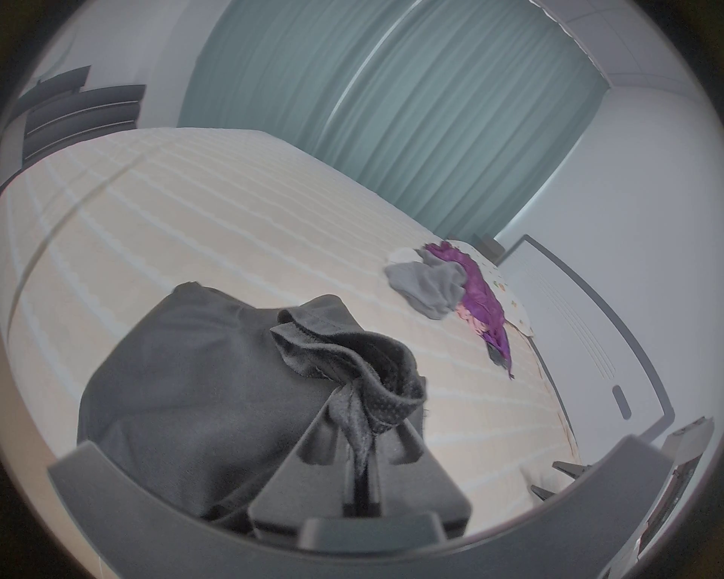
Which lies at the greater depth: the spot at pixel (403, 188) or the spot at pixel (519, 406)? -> The spot at pixel (403, 188)
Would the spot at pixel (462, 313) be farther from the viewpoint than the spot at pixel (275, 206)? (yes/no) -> Yes
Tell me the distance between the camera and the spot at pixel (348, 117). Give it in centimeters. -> 112.9 centimetres
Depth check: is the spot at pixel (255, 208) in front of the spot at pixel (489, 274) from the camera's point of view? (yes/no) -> Yes
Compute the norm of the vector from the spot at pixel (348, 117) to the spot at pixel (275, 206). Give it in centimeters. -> 128.1 centimetres
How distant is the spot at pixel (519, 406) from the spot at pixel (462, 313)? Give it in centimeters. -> 31.6 centimetres
